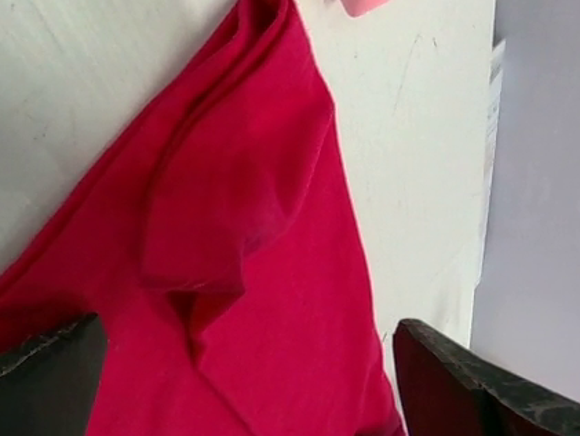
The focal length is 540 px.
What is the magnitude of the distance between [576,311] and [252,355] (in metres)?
0.500

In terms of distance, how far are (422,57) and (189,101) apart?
170 mm

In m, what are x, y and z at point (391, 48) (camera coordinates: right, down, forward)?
(0.046, -0.076, 0.255)

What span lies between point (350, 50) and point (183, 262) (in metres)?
0.122

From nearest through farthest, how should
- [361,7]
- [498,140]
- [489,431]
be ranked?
1. [489,431]
2. [361,7]
3. [498,140]

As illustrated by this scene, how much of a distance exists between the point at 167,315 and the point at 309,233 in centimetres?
8.2

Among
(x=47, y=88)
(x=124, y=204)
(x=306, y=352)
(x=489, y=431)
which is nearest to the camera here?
(x=489, y=431)

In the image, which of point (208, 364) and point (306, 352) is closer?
point (208, 364)

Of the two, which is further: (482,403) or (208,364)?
(208,364)

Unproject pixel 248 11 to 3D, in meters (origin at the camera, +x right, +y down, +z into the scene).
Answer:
(-0.012, -0.058, 0.158)

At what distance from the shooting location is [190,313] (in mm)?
182

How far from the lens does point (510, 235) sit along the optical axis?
1.909 feet

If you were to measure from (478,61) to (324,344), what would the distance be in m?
0.207

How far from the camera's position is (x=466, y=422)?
0.093 m

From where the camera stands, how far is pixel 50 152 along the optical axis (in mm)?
127

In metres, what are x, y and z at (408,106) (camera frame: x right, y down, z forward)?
(0.062, -0.057, 0.291)

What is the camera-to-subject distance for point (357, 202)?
27.6 cm

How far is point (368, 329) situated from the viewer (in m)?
0.329

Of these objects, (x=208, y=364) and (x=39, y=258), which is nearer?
(x=39, y=258)

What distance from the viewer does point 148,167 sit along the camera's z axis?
14.8 centimetres

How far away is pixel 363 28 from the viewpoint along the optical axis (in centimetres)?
22.8

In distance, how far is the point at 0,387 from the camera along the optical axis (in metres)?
0.090

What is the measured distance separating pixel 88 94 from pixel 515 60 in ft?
1.283
